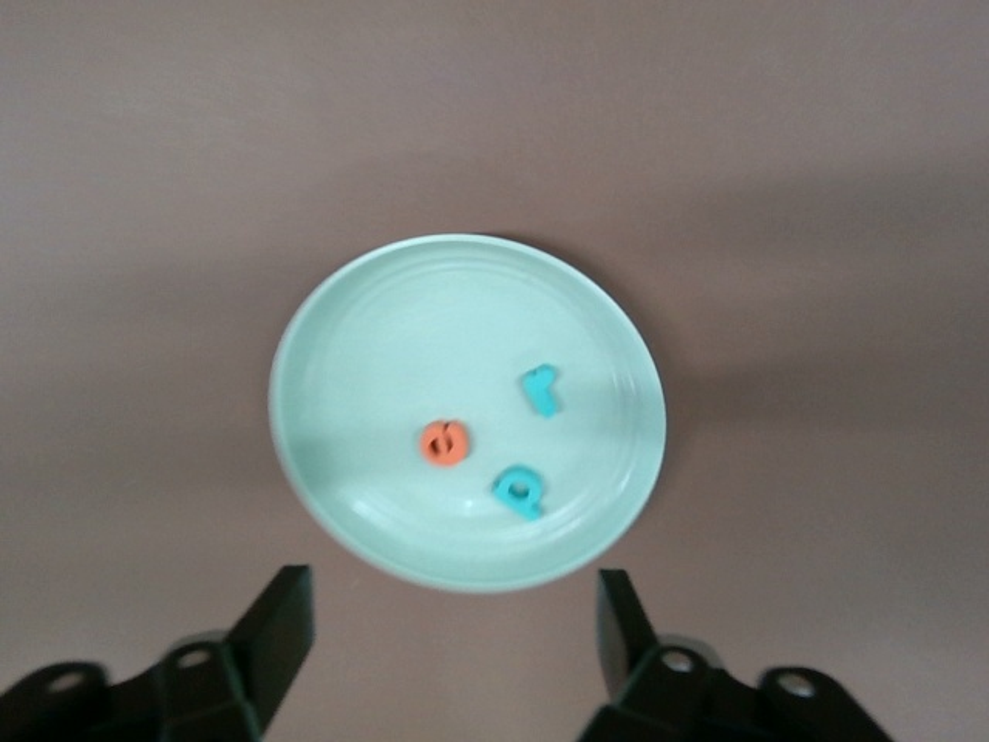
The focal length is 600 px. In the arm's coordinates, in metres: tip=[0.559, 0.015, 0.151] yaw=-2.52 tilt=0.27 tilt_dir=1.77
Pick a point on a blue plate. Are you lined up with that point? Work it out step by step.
Blue plate: at (427, 331)
Spot straight below the gripper: (508, 380)
Error right in the image ≈ -0.041 m
Error up in the image ≈ 0.026 m
Image right, in the arm's axes = (cos(yaw), sin(yaw)) = (cos(-2.52), sin(-2.52)) = (-0.813, -0.582)
Image up, in the arm's axes = (-sin(yaw), cos(yaw)) = (0.582, -0.813)
Move = error right × image right + error up × image up = -0.041 × (-0.813, -0.582) + 0.026 × (0.582, -0.813) = (0.048, 0.003) m
Target = tip + move = (0.559, 0.015) + (0.048, 0.003) = (0.607, 0.018) m
Distance to move = √(0.048² + 0.003²) = 0.048 m
Lined up (within 0.02 m)? 0.048 ≥ 0.02, so no
